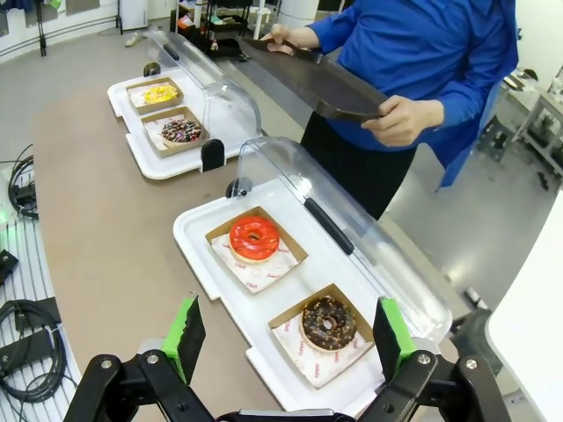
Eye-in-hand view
**100 centimeters: is the surface at <120, 61> farther than that from the camera?**
Yes

**Compute the depth of the surface at <53, 176> in camera coordinates.**
60.3 centimeters

**Is the surface at <65, 29> or the surface at <347, 367> the nearer one?**
The surface at <347, 367>

